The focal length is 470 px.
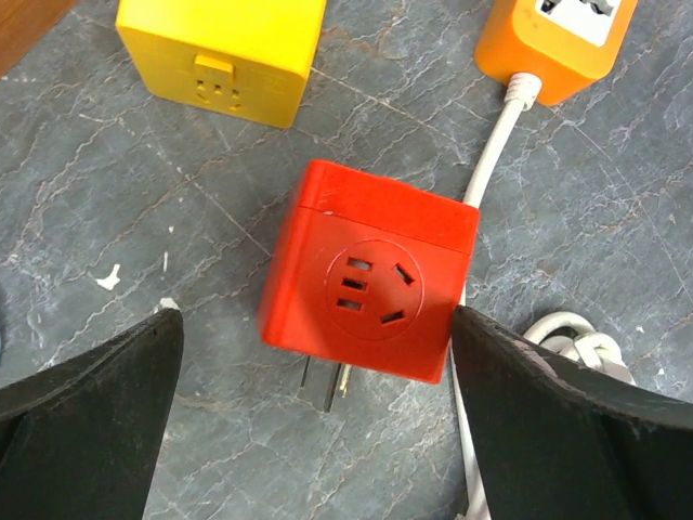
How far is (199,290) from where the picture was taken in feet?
0.621

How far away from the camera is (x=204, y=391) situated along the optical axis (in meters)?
0.189

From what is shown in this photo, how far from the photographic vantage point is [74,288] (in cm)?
17.9

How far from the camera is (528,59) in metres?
0.199

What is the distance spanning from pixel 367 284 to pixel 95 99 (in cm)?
13.4

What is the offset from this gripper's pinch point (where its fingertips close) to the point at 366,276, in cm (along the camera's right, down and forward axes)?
(1.6, -1.4, -0.5)

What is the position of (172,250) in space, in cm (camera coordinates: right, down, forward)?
(-7.1, -0.4, 18.7)

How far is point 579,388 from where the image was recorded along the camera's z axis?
0.283 ft

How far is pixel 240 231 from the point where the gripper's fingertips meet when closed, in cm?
6.4

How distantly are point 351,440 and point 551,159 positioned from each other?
0.159 meters

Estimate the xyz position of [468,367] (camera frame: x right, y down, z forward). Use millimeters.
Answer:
(34, 30, 133)

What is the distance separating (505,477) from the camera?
0.354ft

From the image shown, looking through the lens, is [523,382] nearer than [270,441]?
Yes

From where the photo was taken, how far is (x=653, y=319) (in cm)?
23.7

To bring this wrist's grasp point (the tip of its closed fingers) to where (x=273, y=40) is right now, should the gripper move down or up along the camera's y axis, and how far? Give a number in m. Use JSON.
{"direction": "up", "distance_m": 0.085}

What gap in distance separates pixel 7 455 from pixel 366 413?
0.156m

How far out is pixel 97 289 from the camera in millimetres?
181

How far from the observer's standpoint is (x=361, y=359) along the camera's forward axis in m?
0.143

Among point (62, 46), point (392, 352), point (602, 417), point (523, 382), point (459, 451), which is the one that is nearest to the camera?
point (602, 417)

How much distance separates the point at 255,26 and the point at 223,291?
3.99 inches

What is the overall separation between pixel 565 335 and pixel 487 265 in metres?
0.047

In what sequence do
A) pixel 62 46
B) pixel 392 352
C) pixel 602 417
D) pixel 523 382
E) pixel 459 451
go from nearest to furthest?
pixel 602 417 → pixel 523 382 → pixel 392 352 → pixel 62 46 → pixel 459 451

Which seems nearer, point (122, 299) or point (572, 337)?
point (122, 299)

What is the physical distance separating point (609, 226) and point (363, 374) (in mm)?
139

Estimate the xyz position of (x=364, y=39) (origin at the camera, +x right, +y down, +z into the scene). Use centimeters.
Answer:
(0.8, -9.7, 20.7)

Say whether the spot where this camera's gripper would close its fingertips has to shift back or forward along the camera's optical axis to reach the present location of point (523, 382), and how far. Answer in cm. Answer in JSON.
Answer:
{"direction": "back", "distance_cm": 5.1}

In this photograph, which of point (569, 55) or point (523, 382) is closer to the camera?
point (523, 382)
